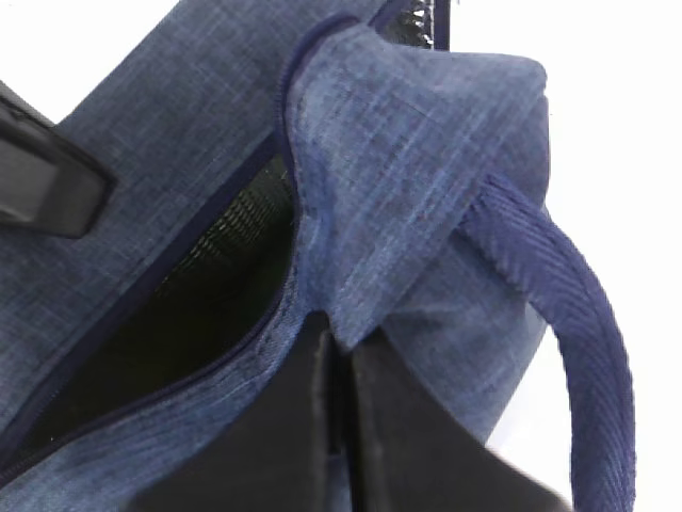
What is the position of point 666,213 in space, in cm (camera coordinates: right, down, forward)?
(20.5, -1.5, 33.5)

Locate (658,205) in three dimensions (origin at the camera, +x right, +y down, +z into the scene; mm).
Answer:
(203, -20, 340)

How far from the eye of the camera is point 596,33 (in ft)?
1.358

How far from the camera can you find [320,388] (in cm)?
8.5

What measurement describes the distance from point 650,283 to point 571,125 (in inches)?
5.33

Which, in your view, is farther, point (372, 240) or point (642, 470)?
point (642, 470)

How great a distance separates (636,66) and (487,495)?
1.414 feet

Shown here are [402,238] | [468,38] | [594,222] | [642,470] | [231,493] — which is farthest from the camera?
[468,38]

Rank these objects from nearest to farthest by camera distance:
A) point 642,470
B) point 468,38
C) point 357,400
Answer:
point 357,400 < point 642,470 < point 468,38

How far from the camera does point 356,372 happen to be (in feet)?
0.299

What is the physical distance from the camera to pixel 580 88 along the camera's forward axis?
411mm

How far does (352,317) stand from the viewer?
4.23 inches

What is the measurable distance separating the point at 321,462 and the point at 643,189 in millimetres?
352

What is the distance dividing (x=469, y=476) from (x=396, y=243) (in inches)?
2.03

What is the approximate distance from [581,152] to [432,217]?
0.312 metres

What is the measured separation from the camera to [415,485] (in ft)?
0.195

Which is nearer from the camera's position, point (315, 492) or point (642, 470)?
point (315, 492)

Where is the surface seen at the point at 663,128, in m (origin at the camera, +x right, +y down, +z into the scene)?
(0.227, -0.077, 0.375)

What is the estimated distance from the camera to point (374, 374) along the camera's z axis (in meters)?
0.089

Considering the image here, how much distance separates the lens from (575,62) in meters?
0.427

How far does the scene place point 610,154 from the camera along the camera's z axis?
0.369 metres

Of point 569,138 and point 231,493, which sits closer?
point 231,493
